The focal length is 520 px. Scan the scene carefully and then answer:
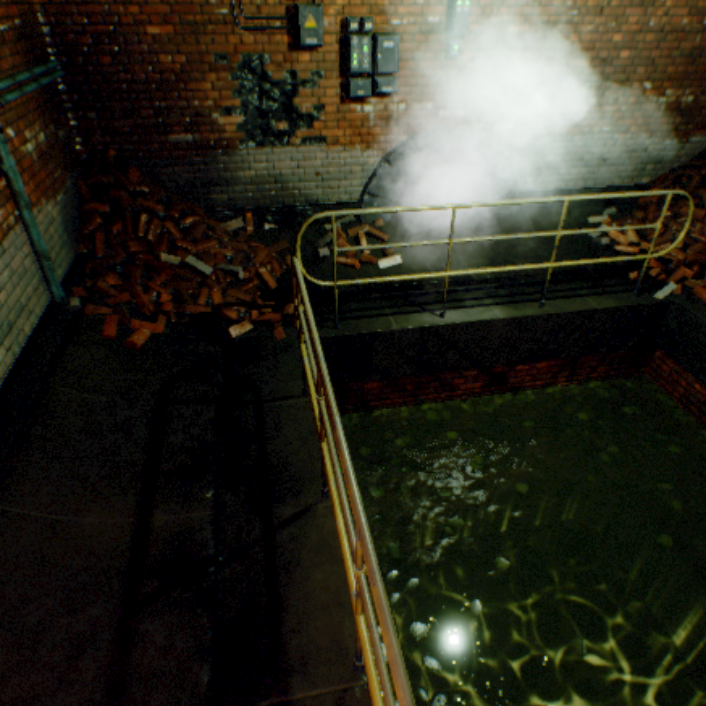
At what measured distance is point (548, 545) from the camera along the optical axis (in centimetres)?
856

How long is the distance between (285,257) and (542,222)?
3.81m

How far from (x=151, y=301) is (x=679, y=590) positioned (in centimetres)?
774

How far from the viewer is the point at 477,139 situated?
6.99m

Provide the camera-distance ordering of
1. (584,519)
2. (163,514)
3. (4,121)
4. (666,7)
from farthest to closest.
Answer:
(584,519) > (666,7) > (4,121) > (163,514)

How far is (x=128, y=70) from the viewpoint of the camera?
19.8ft

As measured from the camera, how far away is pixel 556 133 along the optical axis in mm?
7346

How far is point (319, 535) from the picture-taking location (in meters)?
3.53

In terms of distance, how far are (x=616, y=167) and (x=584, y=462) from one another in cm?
451

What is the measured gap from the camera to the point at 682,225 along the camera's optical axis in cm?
736

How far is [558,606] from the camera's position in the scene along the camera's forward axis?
7969 millimetres

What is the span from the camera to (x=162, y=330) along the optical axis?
5446mm

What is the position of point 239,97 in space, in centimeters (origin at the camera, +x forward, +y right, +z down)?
(639, -134, -304)

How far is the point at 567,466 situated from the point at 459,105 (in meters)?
5.46

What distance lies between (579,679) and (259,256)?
7416mm

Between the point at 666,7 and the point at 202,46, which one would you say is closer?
the point at 202,46

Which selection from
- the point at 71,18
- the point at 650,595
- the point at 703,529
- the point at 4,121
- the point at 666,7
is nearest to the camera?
the point at 4,121

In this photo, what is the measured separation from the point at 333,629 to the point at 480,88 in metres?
6.60

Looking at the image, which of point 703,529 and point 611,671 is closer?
point 703,529

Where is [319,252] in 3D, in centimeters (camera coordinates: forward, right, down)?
(693, -44, -131)

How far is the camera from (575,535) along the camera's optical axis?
8720 millimetres

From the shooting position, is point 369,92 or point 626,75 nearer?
point 369,92

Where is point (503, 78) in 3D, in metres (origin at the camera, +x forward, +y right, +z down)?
(6.83, 1.95, -3.53)
